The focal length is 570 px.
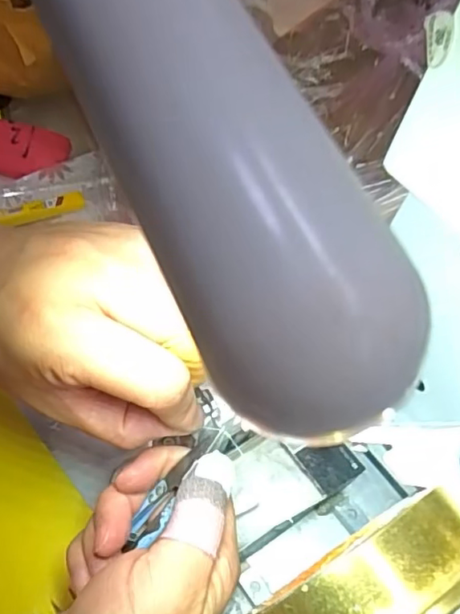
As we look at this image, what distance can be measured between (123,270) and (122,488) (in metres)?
0.093

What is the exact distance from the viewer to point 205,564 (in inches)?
7.48

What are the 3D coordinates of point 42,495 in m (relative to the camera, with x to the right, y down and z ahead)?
(-0.110, 0.111, 0.315)

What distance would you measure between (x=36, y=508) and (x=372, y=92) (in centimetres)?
33.2

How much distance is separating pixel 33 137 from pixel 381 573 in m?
0.434

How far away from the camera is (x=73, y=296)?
0.566ft

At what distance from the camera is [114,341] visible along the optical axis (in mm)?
174

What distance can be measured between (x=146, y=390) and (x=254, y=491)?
177 mm

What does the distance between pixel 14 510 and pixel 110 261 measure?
0.202 m

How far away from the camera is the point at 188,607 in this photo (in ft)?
0.590

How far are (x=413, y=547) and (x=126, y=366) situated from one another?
0.097 metres

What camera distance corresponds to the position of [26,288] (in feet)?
0.569

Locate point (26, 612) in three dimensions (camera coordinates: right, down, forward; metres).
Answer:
(-0.110, 0.165, 0.280)

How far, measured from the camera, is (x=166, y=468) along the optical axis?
0.228m

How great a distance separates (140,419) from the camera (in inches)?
8.28

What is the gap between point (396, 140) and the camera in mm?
233

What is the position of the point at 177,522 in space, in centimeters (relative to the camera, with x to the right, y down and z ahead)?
(-1.9, 7.7, 19.6)

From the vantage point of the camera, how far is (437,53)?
0.203m
